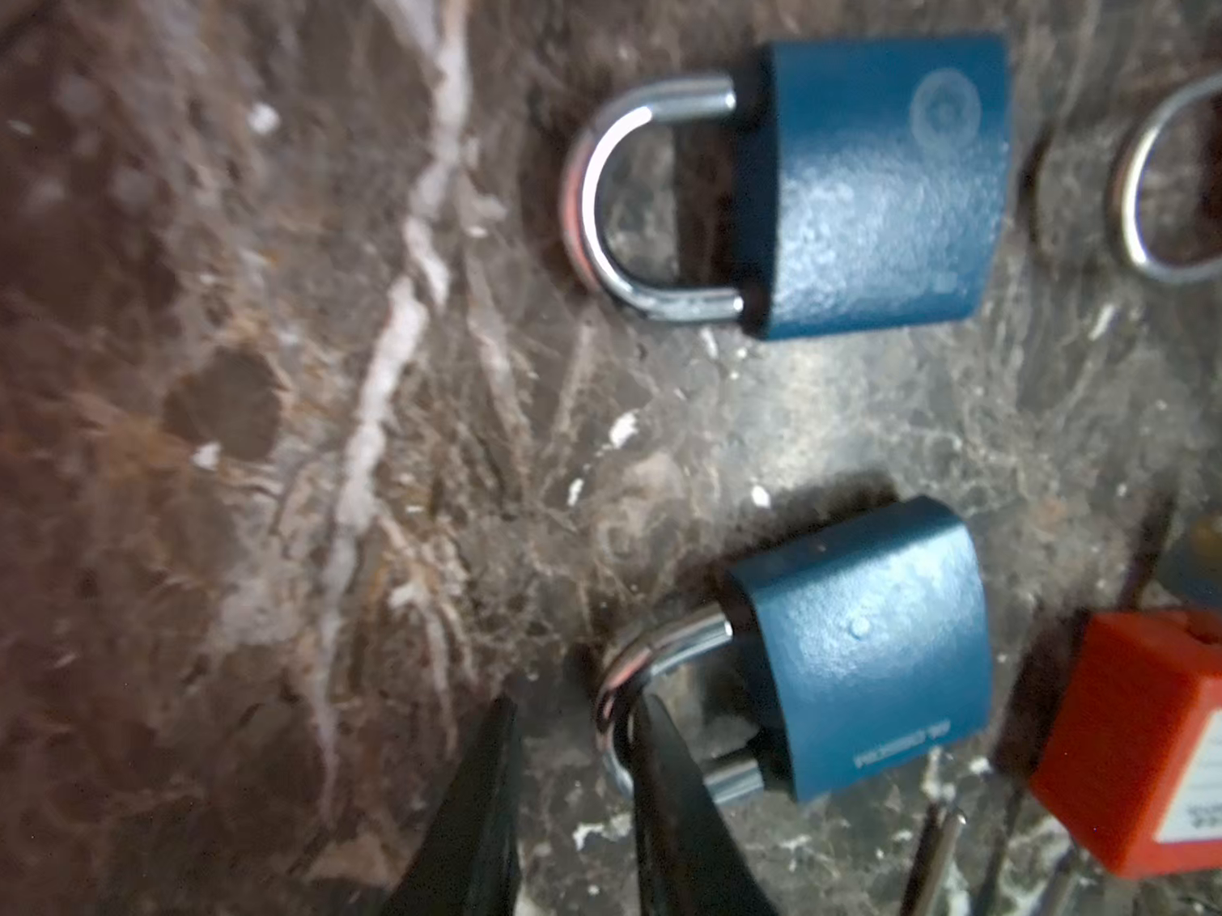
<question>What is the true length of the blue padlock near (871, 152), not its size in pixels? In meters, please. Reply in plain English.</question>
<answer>Probably 0.063 m.</answer>
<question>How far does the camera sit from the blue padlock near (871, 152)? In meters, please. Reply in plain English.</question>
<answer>Roughly 0.073 m from the viewpoint.</answer>
